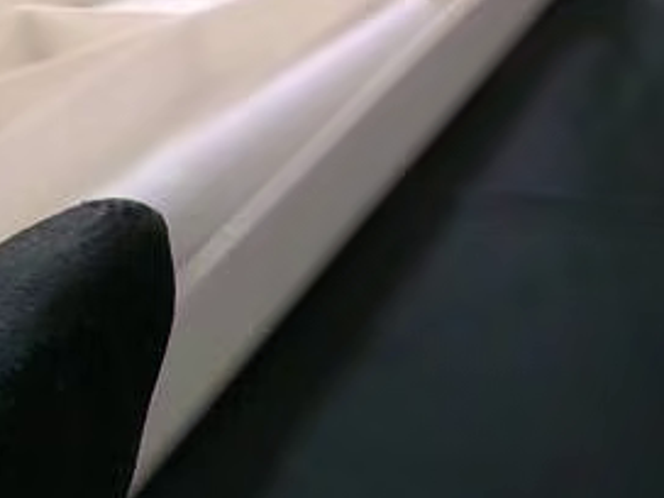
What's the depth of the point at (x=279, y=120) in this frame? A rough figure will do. 26 centimeters
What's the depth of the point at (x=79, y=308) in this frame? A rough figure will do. 8 centimeters
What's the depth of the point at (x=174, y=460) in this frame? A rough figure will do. 23 centimeters
